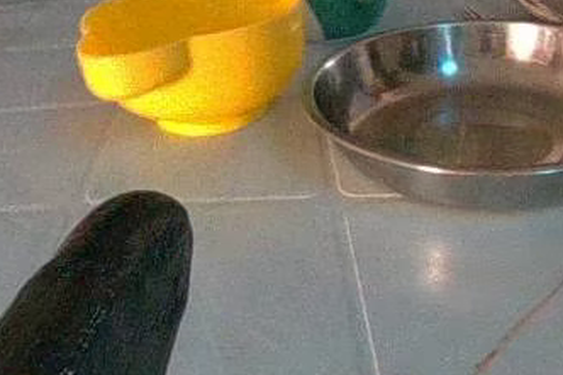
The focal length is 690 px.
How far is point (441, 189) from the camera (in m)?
0.266
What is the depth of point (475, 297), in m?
0.228
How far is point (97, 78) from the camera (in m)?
0.300
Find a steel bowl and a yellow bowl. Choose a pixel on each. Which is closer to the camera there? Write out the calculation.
Steel bowl: at (485, 114), depth ≈ 33.4 cm
Yellow bowl: at (195, 55), depth ≈ 30.2 cm
Compare the depths: 30.2 < 33.4
Closer: yellow bowl
